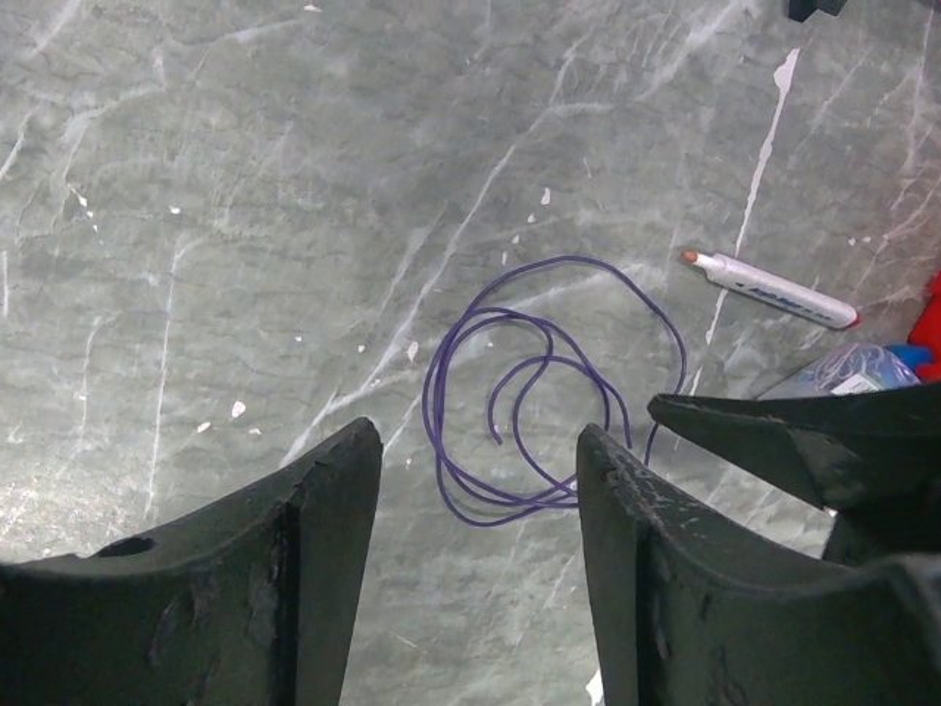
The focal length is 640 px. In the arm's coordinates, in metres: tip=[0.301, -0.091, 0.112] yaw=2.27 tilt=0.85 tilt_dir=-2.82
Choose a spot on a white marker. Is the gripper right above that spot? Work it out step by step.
White marker: pixel (771, 289)
Spot straight below the gripper: (382, 371)
Gap right in the image ≈ 0.178 m
Gap up in the image ≈ 0.032 m
Image right, in the arm's axes = (cos(yaw), sin(yaw)) = (cos(2.27), sin(2.27)) = (-0.644, 0.765)
Image up, in the arm's axes = (-sin(yaw), cos(yaw)) = (-0.765, -0.644)
Move = gap right × image right + gap up × image up = 0.178 × (-0.644, 0.765) + 0.032 × (-0.765, -0.644) = (-0.139, 0.116) m
New position = tip + move = (0.301, -0.091) + (-0.139, 0.116) = (0.162, 0.025) m
Distance to move = √((-0.139)² + 0.116²) = 0.181 m
Lined up (within 0.02 m)? 0.181 ≥ 0.02, so no
